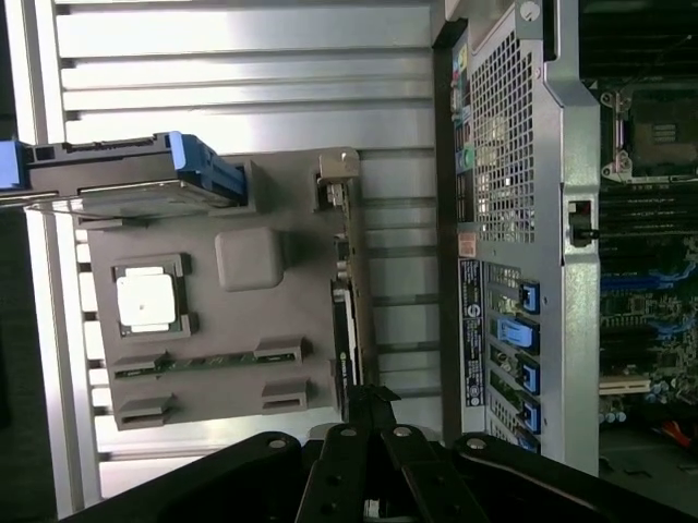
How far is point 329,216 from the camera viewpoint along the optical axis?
0.344 metres

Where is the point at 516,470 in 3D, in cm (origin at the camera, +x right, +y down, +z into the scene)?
(3.5, 4.3, 9.0)

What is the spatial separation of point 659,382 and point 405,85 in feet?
1.044

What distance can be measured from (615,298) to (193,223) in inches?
13.42

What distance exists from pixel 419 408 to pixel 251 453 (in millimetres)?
292

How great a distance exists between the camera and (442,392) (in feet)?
1.147

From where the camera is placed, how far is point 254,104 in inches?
13.39

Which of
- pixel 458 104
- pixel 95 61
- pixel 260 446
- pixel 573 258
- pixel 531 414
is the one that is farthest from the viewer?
pixel 95 61

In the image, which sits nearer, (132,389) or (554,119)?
(554,119)

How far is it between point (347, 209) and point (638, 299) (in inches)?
9.98

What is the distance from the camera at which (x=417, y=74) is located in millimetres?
341

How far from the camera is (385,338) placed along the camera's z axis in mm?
358

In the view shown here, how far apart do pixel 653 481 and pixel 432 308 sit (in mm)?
187

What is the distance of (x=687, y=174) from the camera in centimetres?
33.4

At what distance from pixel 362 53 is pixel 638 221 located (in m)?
0.255

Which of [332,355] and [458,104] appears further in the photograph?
[332,355]

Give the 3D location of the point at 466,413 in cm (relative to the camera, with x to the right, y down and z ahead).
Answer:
(9.6, 11.9, 34.6)

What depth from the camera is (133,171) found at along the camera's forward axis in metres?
0.187

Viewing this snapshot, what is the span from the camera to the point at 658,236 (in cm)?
33.7

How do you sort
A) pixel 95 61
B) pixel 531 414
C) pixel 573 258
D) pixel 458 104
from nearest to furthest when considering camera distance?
pixel 573 258 → pixel 531 414 → pixel 458 104 → pixel 95 61

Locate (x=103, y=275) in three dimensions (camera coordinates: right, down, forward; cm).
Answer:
(-19.2, 0.7, 33.5)

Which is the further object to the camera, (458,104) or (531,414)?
(458,104)

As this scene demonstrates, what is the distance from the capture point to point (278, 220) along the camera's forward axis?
0.341m
